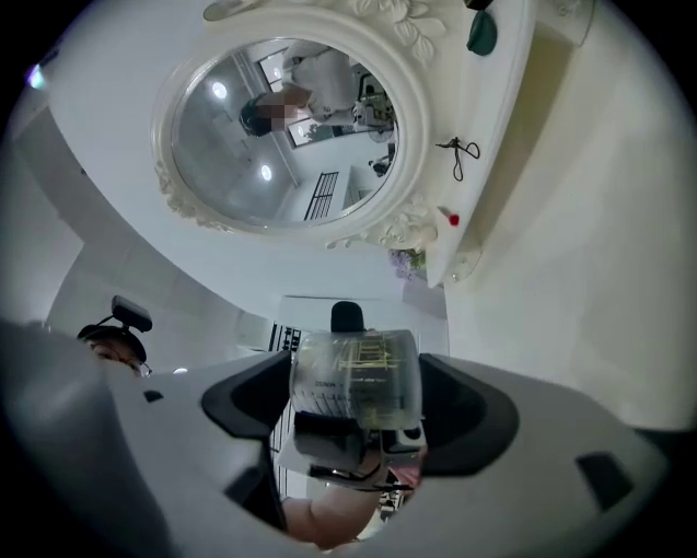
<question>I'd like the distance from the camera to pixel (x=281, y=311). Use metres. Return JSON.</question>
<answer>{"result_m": 1.345}</answer>
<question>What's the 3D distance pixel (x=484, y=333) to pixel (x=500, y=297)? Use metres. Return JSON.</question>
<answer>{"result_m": 0.100}</answer>
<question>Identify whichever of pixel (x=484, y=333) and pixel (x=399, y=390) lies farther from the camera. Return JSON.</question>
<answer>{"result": "pixel (x=484, y=333)"}</answer>
